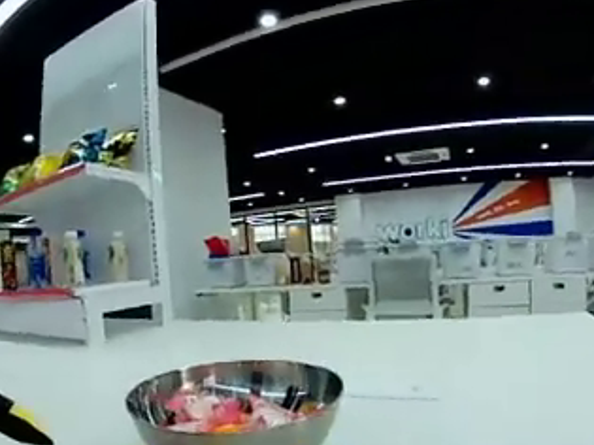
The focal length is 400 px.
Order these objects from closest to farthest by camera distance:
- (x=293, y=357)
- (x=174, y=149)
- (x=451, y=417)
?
(x=451, y=417) → (x=293, y=357) → (x=174, y=149)

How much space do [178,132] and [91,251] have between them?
2.23 m

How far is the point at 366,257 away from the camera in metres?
2.46

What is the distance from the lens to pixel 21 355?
831mm

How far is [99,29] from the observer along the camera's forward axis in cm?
149.0

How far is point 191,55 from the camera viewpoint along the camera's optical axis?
3.17m

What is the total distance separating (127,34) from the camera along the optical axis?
1413 mm

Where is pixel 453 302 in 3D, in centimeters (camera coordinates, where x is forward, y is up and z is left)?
(233.3, -46.1, -99.6)

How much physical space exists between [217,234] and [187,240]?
483mm

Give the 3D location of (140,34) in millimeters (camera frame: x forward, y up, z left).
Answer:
(1386, 777, 578)

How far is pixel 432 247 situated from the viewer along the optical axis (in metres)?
2.32

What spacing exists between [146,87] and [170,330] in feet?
2.93

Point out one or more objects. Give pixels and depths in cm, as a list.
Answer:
- white display shelf [91,206]: 135.1 cm
- steel bowl [234,417]: 34.8 cm

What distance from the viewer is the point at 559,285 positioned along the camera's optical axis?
6.552ft

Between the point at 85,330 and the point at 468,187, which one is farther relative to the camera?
the point at 468,187

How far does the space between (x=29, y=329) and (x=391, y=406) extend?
1.19 m

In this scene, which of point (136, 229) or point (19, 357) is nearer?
point (19, 357)

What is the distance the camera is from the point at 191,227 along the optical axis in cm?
329.3
